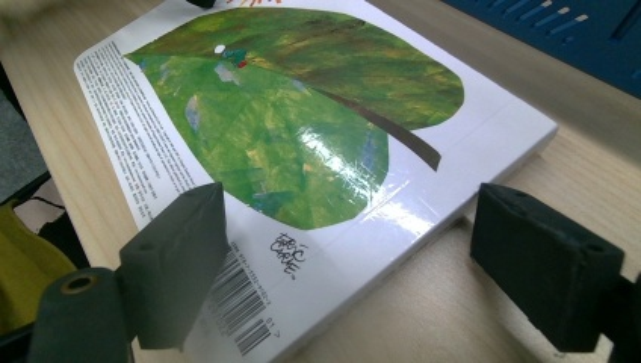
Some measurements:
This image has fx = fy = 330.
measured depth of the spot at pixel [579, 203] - 0.106 m
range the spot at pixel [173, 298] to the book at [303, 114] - 0.069 m
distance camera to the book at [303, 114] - 0.111 m
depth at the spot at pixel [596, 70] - 0.120 m
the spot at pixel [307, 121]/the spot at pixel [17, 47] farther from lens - The spot at pixel [17, 47]
